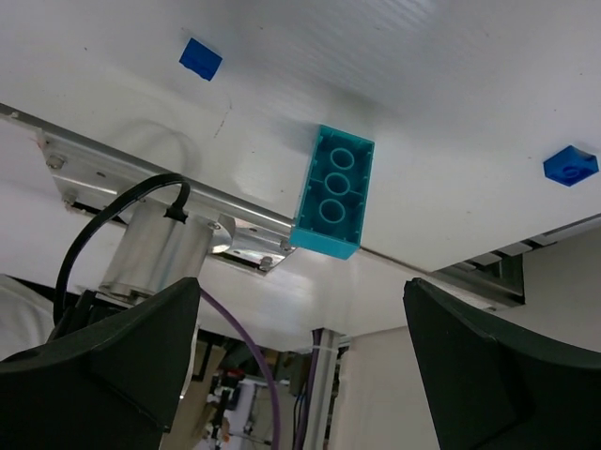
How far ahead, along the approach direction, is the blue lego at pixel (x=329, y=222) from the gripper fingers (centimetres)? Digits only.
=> 3.5
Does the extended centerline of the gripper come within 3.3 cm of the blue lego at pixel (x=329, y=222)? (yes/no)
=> Yes
